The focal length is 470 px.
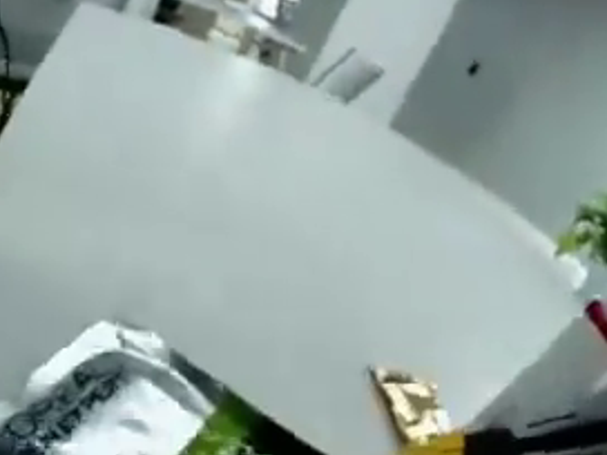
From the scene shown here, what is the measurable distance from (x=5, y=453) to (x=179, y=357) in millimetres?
93

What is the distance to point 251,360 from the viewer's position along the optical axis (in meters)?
0.238

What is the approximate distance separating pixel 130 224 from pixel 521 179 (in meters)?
3.165

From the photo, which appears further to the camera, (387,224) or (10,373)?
(387,224)

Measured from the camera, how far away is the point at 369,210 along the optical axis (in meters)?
0.559

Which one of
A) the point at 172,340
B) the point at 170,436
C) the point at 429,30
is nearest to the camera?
the point at 170,436

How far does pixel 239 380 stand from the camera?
22.2cm

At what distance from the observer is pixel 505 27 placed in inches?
128.98

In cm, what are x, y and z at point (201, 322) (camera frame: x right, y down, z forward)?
(-5.2, 5.0, 24.0)

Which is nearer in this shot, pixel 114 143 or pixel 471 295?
pixel 114 143

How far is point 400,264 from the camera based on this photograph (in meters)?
0.474

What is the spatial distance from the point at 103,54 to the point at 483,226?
2.571 ft

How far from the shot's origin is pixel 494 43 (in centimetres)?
333.6

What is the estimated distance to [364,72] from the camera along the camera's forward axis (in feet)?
6.466

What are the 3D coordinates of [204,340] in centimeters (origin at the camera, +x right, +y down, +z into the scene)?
(-4.9, 5.7, 23.0)

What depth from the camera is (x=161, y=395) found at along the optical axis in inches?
7.14

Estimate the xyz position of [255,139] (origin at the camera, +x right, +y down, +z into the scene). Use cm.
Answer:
(-5.3, -10.2, 54.6)

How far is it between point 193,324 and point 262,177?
0.243 m

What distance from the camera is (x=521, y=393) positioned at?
275mm

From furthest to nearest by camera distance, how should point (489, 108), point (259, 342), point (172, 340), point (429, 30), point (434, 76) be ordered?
point (434, 76)
point (489, 108)
point (429, 30)
point (259, 342)
point (172, 340)

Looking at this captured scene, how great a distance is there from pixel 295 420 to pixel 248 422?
38mm

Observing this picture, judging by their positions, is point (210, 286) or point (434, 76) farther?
point (434, 76)

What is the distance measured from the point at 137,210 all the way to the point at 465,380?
28.7 centimetres
